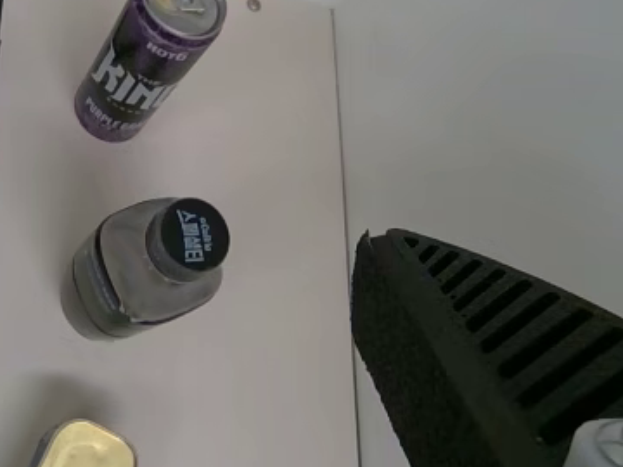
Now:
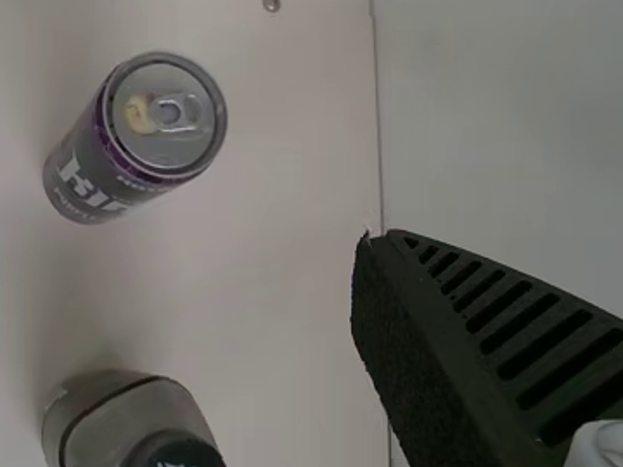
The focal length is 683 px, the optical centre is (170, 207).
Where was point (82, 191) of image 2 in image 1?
[112, 84]
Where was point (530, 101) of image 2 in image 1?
[447, 48]
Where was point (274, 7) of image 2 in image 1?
[256, 8]
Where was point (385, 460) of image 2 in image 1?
[350, 365]
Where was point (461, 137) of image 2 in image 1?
[400, 90]
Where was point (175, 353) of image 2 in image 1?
hidden
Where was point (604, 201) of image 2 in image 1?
[501, 99]
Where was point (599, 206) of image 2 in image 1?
[498, 104]
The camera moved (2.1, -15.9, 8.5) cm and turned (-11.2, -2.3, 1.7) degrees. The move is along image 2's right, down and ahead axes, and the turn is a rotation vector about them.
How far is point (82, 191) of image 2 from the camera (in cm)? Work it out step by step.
Same point in image 1: (112, 84)
Lens distortion: small
With the camera's turn undone = (112, 84) rotated by (11.2, 2.3, -1.7) degrees = (131, -59)
Disparity in y = -59 - 191 = -250 px
Pixels from centre = -59 - 207 = -266 px
Depth = (focal length * move down - pixels from centre * move ahead) / disparity = (683 * (-15.9) - (-266) * 8.5) / (-250) = (-10859.7 - (-2261)) / (-250) = -8598.7 / (-250) = 34.4 cm
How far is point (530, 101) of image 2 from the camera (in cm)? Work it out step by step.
Same point in image 1: (447, 48)
Lens distortion: small
With the camera's turn undone = (447, 48) rotated by (11.2, 2.3, -1.7) degrees = (493, -116)
Disparity in y = -116 - 101 = -217 px
Pixels from centre = -116 - 207 = -323 px
Depth = (focal length * move down - pixels from centre * move ahead) / disparity = (683 * (-15.9) - (-323) * 8.5) / (-217) = (-10859.7 - (-2745.5)) / (-217) = -8114.2 / (-217) = 37.4 cm
